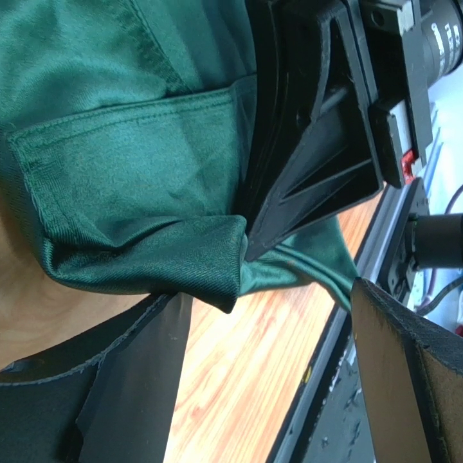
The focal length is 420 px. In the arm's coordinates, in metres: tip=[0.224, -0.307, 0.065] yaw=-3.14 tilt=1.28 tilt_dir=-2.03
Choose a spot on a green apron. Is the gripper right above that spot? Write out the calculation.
Green apron: at (108, 82)
Spot straight below the gripper: (229, 288)
Offset right in the image ≈ -0.036 m
Offset up in the image ≈ 0.079 m
Image right, in the arm's axes = (cos(yaw), sin(yaw)) = (cos(-3.14), sin(-3.14)) = (-1.000, -0.002)
Image up, in the arm's axes = (-sin(yaw), cos(yaw)) = (0.002, -1.000)
Move = offset right · image right + offset up · image up = -0.036 · (-1.000, -0.002) + 0.079 · (0.002, -1.000) = (0.036, -0.079) m
Target = tip + move = (0.224, -0.307) + (0.036, -0.079) = (0.260, -0.386) m
Length of the move = √(0.036² + (-0.079)²) = 0.087 m
Lined up (within 0.02 m)? 0.087 ≥ 0.02, so no
